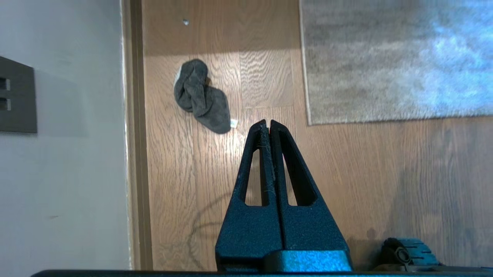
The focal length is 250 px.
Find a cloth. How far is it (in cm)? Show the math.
Position in the image: (202, 97)
Opposite edges: (180, 66), (223, 133)
Apparent span = sqrt((223 - 180)^2 + (133 - 66)^2) = 80 px
Real span ≈ 18.2 cm
Distance = focal length * real span / apparent span = 250 * 18.2 / 80 = 56.9 cm
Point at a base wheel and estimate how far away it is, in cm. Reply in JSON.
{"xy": [404, 251], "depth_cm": 45.1}
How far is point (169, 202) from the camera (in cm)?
62.1
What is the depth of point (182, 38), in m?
0.63
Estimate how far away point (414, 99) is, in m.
0.60
